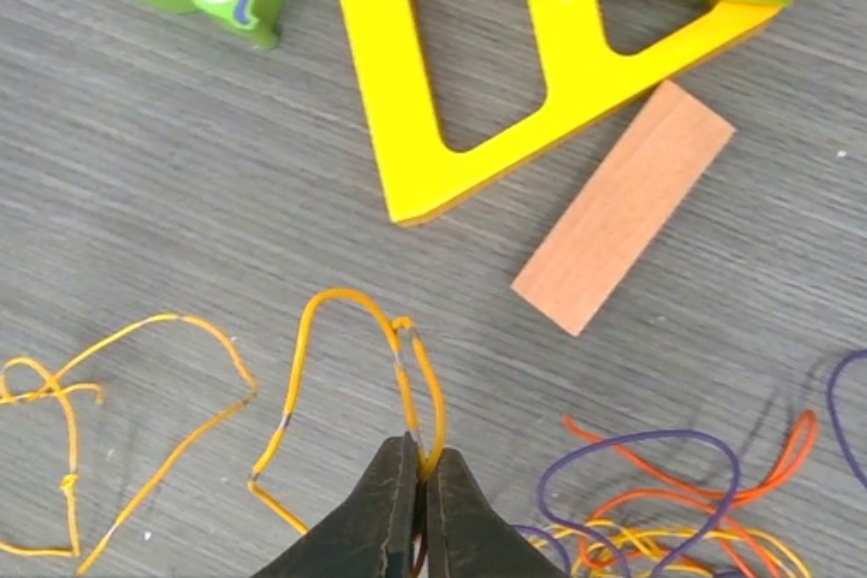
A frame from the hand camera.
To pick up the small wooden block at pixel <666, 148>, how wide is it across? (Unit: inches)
1.0 inches
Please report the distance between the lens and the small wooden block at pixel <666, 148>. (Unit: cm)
21.5 centimeters
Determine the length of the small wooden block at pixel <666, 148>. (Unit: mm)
74 millimeters
